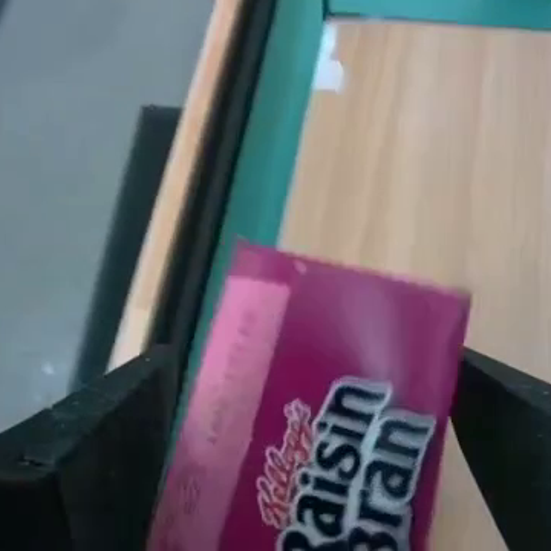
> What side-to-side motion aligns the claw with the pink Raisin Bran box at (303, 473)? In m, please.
left 0.005 m
